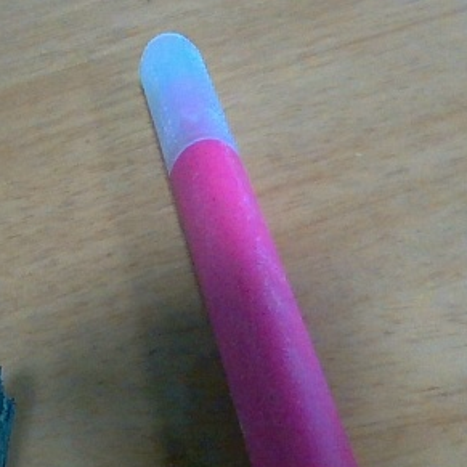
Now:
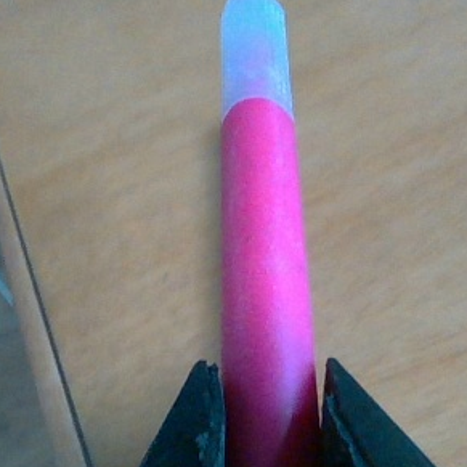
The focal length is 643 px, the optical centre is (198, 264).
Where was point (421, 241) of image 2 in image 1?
[437, 254]
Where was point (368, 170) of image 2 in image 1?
[386, 145]
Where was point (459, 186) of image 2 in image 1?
out of view
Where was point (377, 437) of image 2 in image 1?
on the gripper
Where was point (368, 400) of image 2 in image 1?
on the gripper
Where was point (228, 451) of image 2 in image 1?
on the gripper
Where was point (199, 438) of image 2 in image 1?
on the gripper
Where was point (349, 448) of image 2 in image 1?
on the gripper
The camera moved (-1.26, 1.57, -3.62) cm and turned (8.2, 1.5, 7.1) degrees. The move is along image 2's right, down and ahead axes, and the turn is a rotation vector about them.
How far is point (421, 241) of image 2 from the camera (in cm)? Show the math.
In image 1: (437, 254)
Lens distortion: small
Without the rotation = (437, 254) rotated by (-8.2, -1.5, -7.1) degrees = (422, 317)
Disparity in y = 317 − 241 = 76 px
Pixels from centre = 317 − 264 = 53 px
Depth = (focal length × move down − pixels from centre × move ahead) ÷ disparity = (643 × 1.57 − 53 × (-3.62)) ÷ 76 = (1009.51 − (-191.86)) ÷ 76 = 1201.37 ÷ 76 = 15.8 cm
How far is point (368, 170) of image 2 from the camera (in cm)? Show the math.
In image 1: (386, 145)
Lens distortion: small
Without the rotation = (386, 145) rotated by (-8.2, -1.5, -7.1) degrees = (355, 218)
Disparity in y = 218 − 170 = 48 px
Pixels from centre = 218 − 264 = -46 px
Depth = (focal length × move down − pixels from centre × move ahead) ÷ disparity = (643 × 1.57 − (-46) × (-3.62)) ÷ 48 = (1009.51 − 166.52) ÷ 48 = 842.99 ÷ 48 = 17.6 cm
